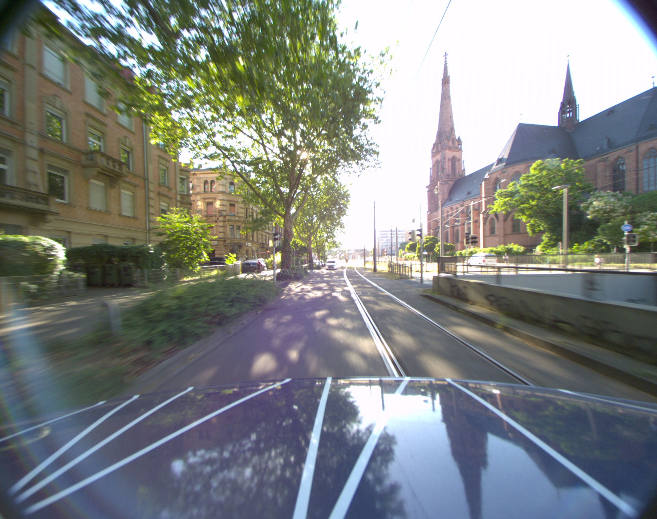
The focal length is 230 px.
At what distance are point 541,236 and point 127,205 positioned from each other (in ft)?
191

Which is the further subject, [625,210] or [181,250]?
[625,210]

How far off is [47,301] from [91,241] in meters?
9.78

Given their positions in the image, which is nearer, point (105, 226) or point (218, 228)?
point (105, 226)

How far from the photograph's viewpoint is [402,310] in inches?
342

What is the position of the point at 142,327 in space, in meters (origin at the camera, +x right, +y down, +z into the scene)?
(-3.38, 1.17, 4.15)

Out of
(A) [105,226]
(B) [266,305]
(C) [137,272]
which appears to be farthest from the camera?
(A) [105,226]

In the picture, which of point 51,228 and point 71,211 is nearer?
point 51,228

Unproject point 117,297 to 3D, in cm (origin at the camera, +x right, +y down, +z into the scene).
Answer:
(-942, 155, 1023)

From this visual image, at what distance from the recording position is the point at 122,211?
691 inches

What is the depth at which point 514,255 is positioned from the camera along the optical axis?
135 feet

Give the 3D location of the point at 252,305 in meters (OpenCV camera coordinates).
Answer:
(-2.24, 1.25, 6.66)

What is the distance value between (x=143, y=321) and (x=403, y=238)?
44209mm

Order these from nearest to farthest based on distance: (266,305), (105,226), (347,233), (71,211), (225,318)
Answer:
(225,318) < (266,305) < (71,211) < (105,226) < (347,233)

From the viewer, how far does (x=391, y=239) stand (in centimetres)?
2258

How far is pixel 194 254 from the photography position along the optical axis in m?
17.7

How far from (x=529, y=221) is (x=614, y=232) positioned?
45.7ft

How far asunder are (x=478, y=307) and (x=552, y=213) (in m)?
45.5

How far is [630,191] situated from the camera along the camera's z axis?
1601 inches

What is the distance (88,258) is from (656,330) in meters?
25.5

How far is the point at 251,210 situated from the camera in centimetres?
4380

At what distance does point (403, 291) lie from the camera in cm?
1321

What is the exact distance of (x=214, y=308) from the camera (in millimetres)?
5765
